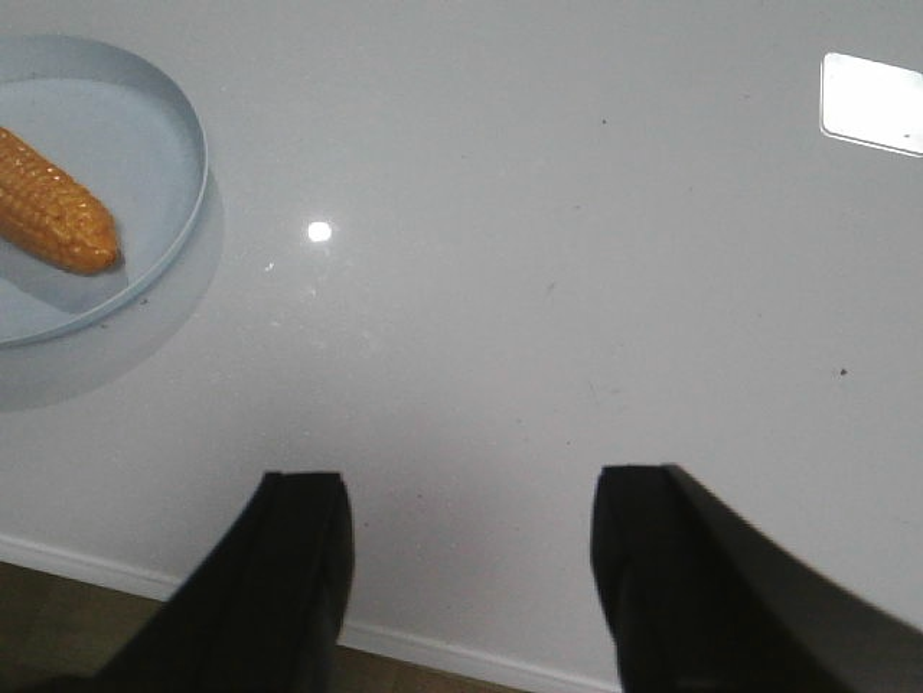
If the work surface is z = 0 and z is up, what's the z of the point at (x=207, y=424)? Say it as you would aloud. Zero millimetres.
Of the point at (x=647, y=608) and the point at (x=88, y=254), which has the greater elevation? The point at (x=647, y=608).
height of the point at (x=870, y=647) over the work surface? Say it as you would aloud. Two hundred forty-four millimetres.
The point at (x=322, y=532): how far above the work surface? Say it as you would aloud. Two hundred nineteen millimetres.
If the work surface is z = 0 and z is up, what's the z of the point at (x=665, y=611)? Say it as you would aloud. Two hundred twenty-nine millimetres.
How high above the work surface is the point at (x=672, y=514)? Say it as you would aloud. Two hundred eighteen millimetres.
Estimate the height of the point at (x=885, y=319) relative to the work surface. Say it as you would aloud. Zero millimetres.
